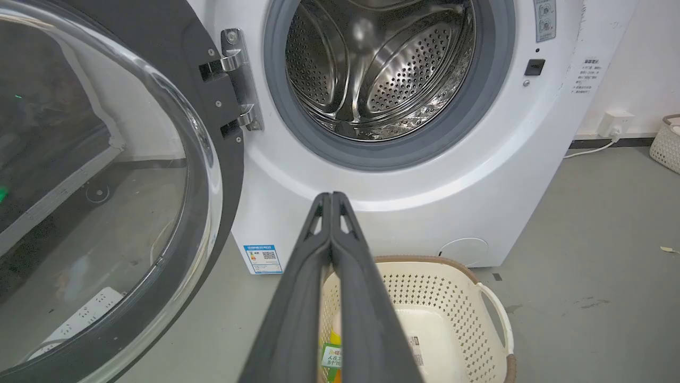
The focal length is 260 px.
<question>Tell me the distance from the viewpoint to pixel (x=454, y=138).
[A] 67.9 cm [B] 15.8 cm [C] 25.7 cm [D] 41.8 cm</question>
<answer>D</answer>
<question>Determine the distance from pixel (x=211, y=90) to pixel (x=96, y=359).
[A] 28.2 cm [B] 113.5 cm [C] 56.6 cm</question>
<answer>A</answer>
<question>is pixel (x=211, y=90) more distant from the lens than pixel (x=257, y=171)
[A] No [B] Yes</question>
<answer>A</answer>
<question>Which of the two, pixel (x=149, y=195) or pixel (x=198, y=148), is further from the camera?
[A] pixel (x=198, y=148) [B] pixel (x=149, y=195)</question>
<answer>B</answer>
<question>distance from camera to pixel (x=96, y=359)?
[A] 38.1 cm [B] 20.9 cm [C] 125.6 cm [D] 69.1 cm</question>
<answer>B</answer>
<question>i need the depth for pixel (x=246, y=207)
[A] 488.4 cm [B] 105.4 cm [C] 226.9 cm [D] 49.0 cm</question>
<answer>D</answer>
